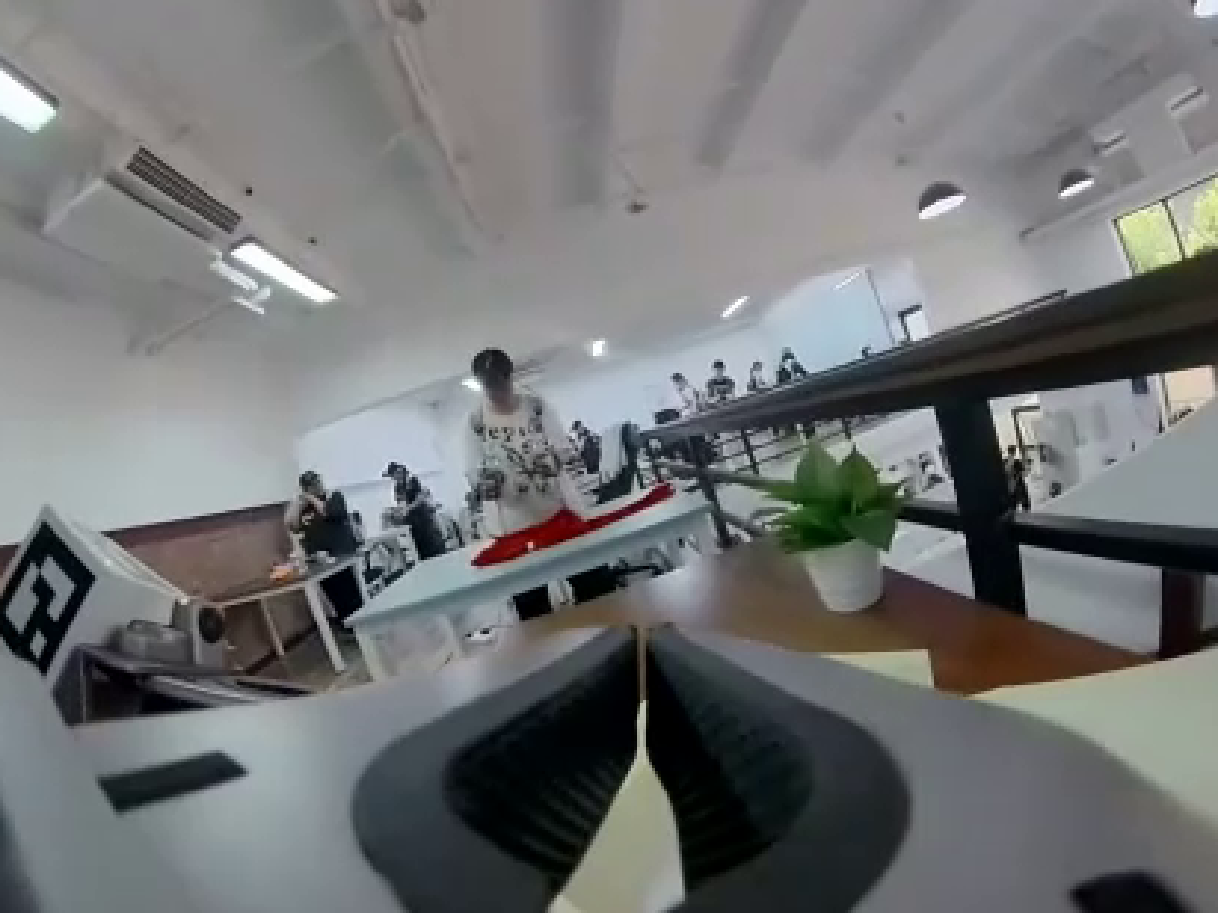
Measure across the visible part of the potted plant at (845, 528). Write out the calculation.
Physical size ~ 15.6 cm
Opposite edges: (797, 472), (881, 569)
Size in pixels = sqrt((881 - 797)**2 + (569 - 472)**2) = 128 px
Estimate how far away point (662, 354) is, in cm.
450.4
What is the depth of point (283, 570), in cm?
282.9
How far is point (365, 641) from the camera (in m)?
1.129
